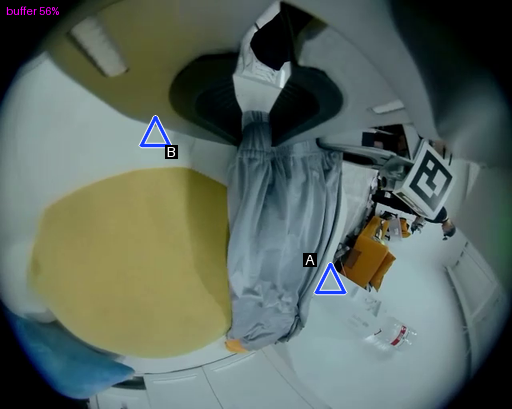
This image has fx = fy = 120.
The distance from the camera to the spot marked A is 106.3 centimeters.
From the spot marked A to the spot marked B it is 159.4 centimeters.
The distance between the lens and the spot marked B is 6.6 centimeters.
